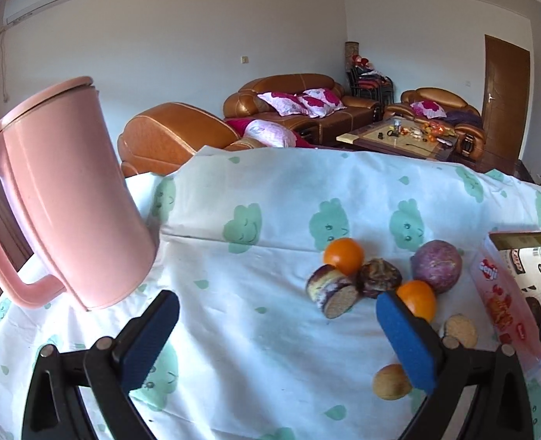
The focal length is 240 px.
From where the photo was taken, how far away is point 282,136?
1251 mm

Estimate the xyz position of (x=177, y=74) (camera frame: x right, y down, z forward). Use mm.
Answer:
(-918, -1413, 1880)

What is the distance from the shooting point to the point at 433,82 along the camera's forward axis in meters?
2.85

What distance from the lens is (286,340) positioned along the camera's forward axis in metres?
0.16

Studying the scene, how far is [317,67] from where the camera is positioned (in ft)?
10.41

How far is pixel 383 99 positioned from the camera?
3.31 meters

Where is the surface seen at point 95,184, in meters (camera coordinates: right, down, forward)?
(-0.158, -0.033, 0.171)

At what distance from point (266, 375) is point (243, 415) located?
0.03 metres

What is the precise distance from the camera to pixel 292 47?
270.3cm

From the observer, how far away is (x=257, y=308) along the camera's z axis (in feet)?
0.62

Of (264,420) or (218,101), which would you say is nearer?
(264,420)

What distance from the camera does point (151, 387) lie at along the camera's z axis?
126 millimetres

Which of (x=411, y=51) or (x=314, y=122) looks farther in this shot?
(x=411, y=51)

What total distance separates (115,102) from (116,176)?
81.93 inches

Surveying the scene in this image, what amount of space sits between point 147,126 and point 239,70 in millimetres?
1787

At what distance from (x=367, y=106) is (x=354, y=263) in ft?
11.37

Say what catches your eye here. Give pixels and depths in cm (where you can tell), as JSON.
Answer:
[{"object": "purple passion fruit", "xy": [437, 265], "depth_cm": 15.5}, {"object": "small brown fruit", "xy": [391, 382], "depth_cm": 10.9}, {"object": "dark wrinkled fruit", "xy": [379, 277], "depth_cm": 18.0}, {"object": "pink lidded jug", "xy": [62, 199]}]

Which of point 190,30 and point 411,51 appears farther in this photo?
point 411,51
